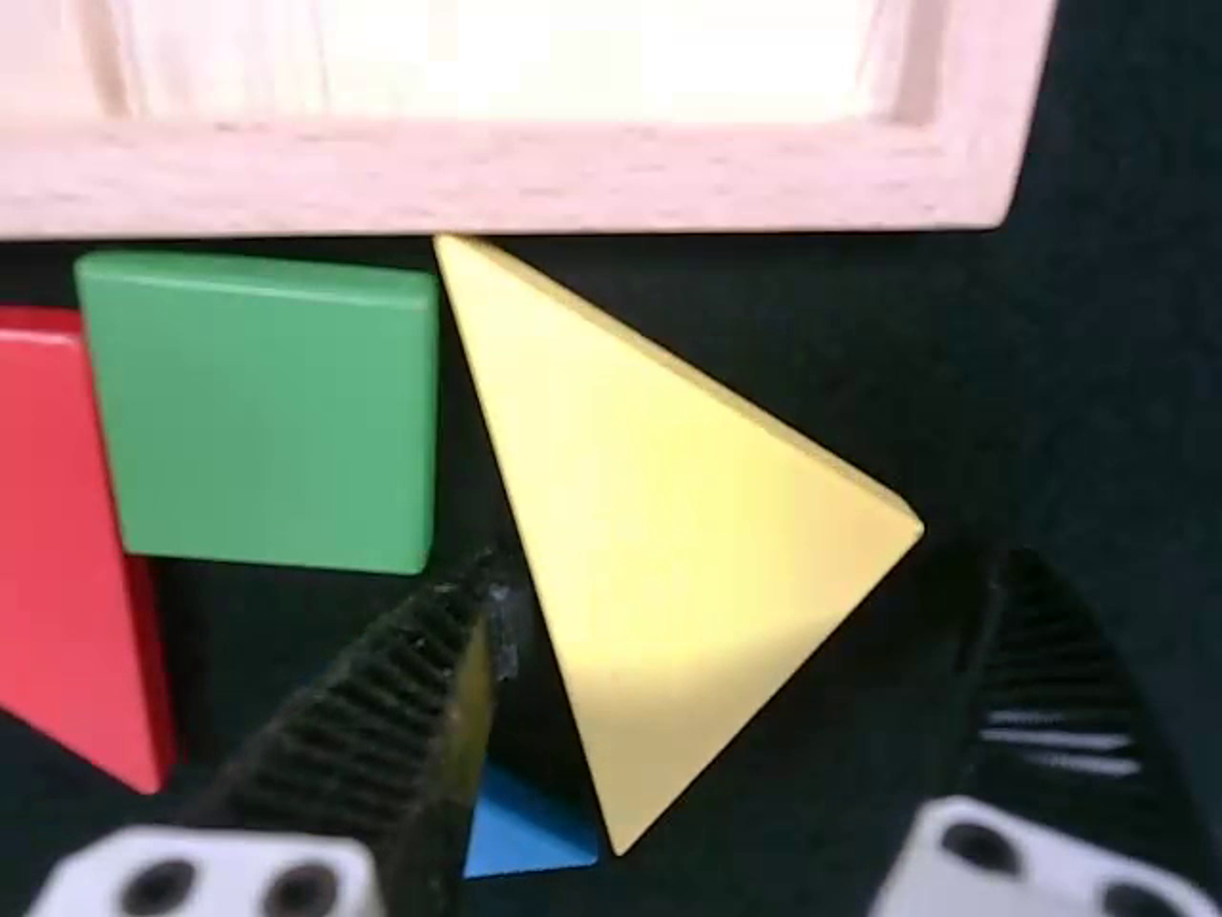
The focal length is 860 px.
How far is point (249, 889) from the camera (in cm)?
7.2
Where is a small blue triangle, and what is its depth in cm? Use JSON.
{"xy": [526, 830], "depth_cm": 12.7}
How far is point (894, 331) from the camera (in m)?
0.10
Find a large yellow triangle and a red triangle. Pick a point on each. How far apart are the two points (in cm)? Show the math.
Large yellow triangle: at (650, 554), depth ≈ 10.9 cm
Red triangle: at (67, 554), depth ≈ 10.5 cm
Offset in the image plane ≈ 7.0 cm
Depth offset = 10.9 - 10.5 = 0.4 cm
Total distance = √(offset in the image plane² + depth offset²) = √(7.0² + 0.4²) = 7.0 cm
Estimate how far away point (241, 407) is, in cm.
9.5
